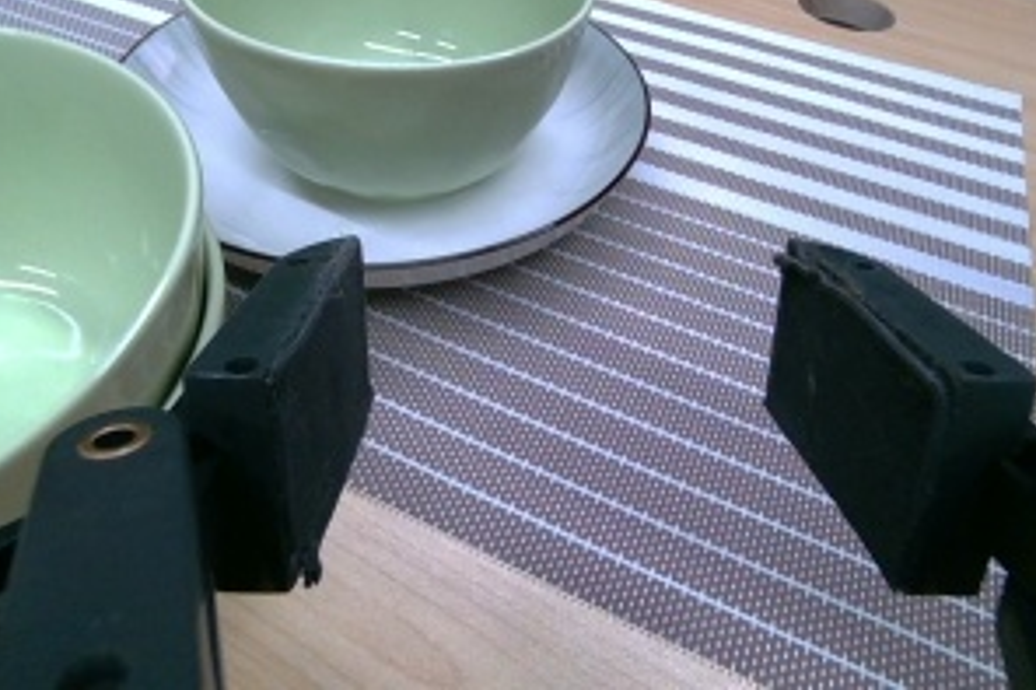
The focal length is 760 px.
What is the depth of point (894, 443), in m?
0.072
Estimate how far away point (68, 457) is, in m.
0.061
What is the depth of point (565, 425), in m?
0.200
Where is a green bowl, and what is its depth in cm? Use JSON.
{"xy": [390, 5], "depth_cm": 27.9}
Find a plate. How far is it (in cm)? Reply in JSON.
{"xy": [533, 197], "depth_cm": 25.6}
